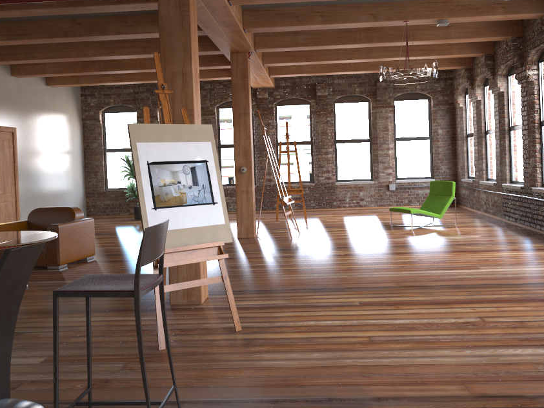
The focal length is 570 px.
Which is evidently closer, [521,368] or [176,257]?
[521,368]

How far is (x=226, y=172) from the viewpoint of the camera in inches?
572

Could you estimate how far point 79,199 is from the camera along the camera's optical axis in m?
14.3

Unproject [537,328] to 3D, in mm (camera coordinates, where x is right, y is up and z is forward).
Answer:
(1874, -878, 4044)

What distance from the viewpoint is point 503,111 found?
410 inches

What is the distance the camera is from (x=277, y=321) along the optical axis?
4.54 m

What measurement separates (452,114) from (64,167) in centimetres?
941

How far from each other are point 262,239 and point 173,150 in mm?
5194

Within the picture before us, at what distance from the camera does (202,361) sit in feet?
12.1

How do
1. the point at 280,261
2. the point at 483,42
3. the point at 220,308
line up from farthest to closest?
the point at 483,42, the point at 280,261, the point at 220,308

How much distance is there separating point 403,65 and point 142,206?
4.67 m

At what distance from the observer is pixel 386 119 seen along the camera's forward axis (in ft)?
45.9

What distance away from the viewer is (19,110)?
11.5m

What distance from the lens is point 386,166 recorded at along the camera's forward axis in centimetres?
1407

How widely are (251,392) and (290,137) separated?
37.9ft

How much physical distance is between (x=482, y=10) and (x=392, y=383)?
6097mm

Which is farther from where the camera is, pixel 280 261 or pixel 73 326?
pixel 280 261

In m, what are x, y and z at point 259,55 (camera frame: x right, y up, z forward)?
(-0.22, 2.70, 10.24)

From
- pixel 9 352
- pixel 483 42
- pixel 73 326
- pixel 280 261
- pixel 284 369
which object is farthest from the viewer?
pixel 483 42

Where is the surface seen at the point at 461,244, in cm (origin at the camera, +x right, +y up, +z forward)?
(263, -57, 792)

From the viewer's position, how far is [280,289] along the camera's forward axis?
222 inches

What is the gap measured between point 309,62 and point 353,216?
3585 millimetres

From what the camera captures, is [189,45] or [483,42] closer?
[189,45]
